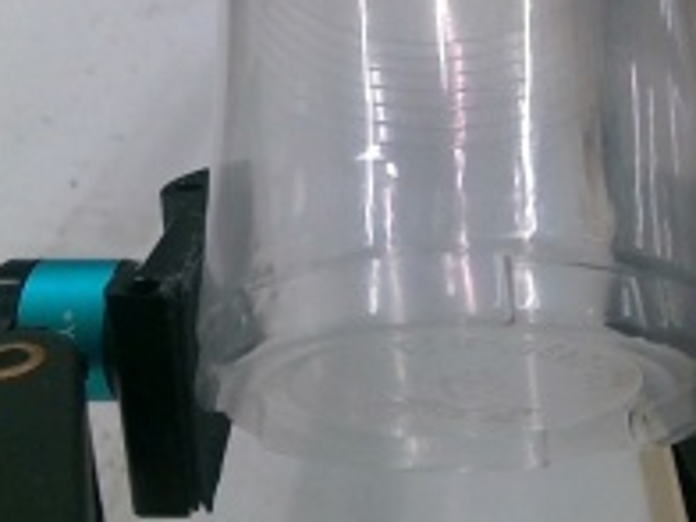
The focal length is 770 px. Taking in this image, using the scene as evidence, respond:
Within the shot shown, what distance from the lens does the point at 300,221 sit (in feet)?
0.260

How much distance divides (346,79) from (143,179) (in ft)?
0.757

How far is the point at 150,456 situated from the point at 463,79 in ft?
0.174

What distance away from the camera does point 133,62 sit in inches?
14.11

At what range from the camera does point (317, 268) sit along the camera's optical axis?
77mm

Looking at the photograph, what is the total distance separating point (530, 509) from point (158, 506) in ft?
0.478

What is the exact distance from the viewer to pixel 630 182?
0.077 metres

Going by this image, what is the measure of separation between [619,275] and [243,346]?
0.124ft

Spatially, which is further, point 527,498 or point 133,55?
point 133,55

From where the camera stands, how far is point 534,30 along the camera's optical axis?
0.079 meters

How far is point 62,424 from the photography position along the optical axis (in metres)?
0.065

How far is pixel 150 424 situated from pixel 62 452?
0.024m

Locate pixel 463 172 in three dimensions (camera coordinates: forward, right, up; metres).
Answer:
(0.076, 0.011, 0.009)

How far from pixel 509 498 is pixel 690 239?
0.496 feet

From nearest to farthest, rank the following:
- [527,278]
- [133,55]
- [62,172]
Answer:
[527,278]
[62,172]
[133,55]

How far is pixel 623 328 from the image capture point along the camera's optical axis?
73mm

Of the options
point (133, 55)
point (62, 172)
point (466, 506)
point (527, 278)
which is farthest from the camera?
point (133, 55)

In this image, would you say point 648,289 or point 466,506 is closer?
point 648,289

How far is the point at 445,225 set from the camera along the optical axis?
7.5cm

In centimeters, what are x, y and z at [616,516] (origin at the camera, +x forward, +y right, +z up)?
(21.1, 7.3, -6.9)

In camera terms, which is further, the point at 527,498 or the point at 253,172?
the point at 527,498

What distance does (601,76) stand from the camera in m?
0.079

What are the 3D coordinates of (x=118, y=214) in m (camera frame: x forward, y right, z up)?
(0.281, -0.083, 0.017)
